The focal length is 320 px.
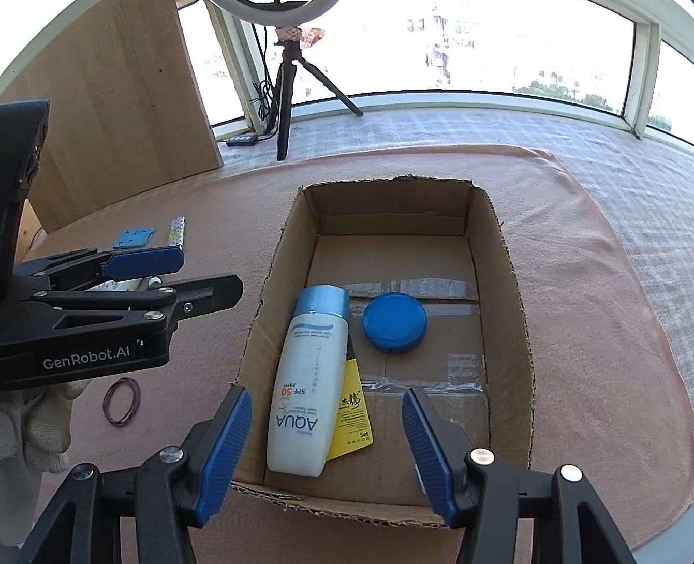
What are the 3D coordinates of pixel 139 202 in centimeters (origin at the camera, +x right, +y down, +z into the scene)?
(-37.2, -15.4, 48.2)

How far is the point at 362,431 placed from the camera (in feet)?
0.644

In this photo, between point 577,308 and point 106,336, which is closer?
point 106,336

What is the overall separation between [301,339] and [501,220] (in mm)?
251

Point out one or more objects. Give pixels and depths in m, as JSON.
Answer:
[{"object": "yellow card", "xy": [352, 417], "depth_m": 0.204}, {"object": "round blue lid", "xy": [394, 323], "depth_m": 0.240}, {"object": "open cardboard box", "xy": [505, 282], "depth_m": 0.206}, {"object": "white sunscreen bottle", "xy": [306, 391], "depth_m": 0.195}]

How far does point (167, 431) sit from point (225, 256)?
19.9 centimetres

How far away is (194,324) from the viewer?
11.34 inches

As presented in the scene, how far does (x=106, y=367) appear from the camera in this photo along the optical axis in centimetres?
8.7

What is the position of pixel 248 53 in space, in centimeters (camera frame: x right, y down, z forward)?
(-16.3, -40.9, 43.9)

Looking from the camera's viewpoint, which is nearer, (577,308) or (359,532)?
(359,532)

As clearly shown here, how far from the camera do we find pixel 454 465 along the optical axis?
6.8 centimetres

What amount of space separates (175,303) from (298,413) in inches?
4.17

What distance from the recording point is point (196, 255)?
1.154ft

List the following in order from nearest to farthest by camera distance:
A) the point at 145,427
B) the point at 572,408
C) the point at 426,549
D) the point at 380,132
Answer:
1. the point at 426,549
2. the point at 572,408
3. the point at 145,427
4. the point at 380,132

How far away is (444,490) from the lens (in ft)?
0.211

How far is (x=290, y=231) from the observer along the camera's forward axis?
0.858 feet

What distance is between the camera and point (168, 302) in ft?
0.395

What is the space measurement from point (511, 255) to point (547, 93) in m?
0.542
